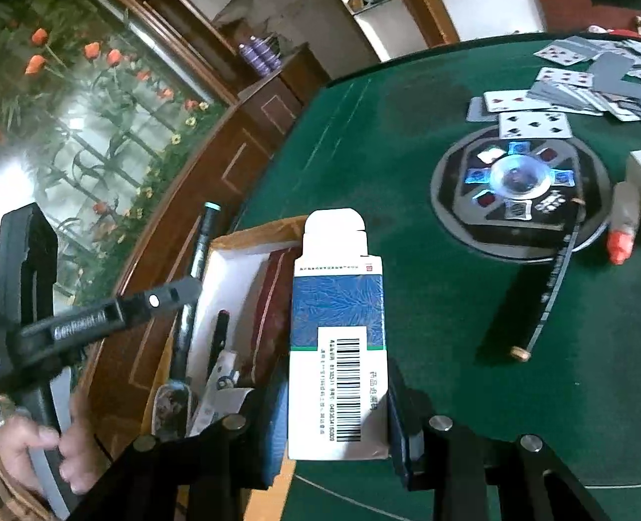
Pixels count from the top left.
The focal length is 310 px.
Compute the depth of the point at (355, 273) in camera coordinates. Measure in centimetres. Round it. 12 centimetres
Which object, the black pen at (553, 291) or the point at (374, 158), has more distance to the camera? The point at (374, 158)
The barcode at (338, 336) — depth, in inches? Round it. 4 inches
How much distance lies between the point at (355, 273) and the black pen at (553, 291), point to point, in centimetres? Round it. 17 centimetres
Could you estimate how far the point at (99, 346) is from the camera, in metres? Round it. 0.75 metres
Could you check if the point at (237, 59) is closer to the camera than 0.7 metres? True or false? False
